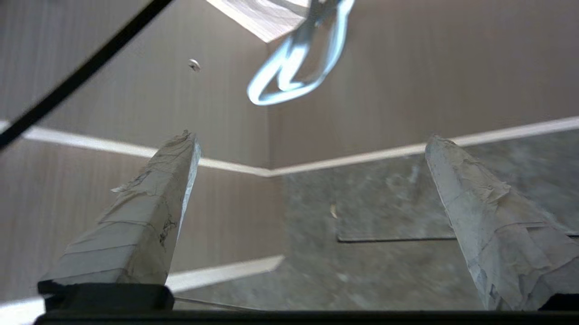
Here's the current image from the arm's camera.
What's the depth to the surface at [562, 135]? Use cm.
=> 22.6 centimeters.
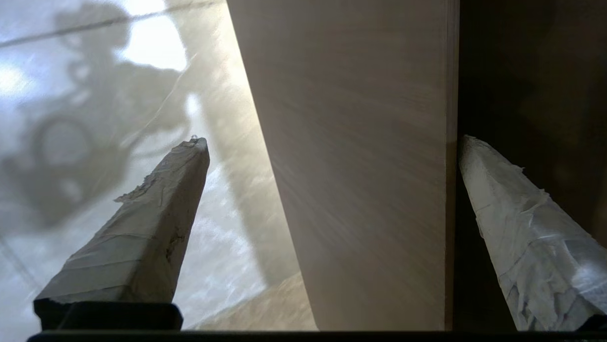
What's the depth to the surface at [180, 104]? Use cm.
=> 49.1 centimeters.
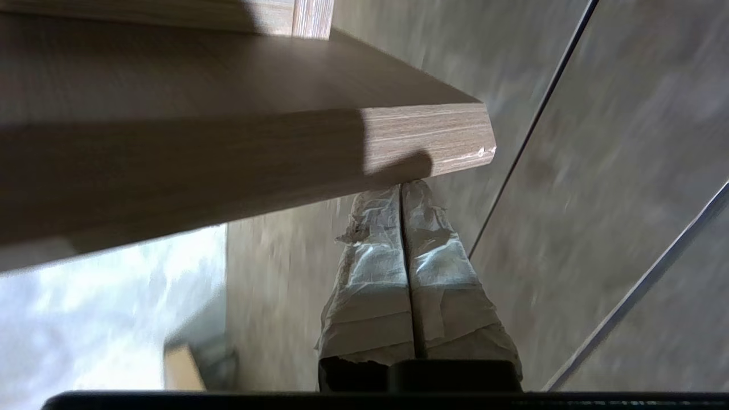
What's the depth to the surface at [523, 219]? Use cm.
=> 21.9 centimeters.
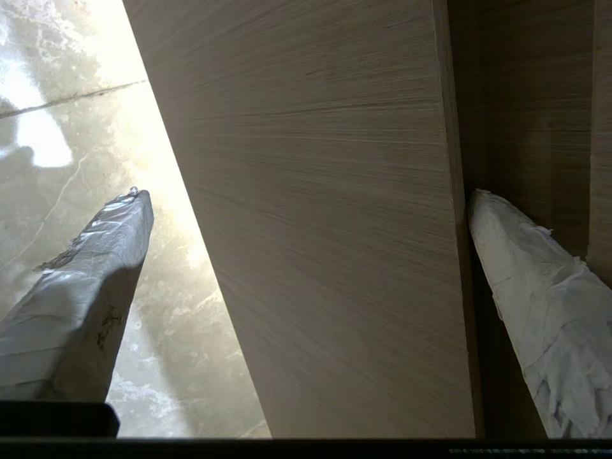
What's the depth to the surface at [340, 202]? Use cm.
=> 17.5 centimeters.
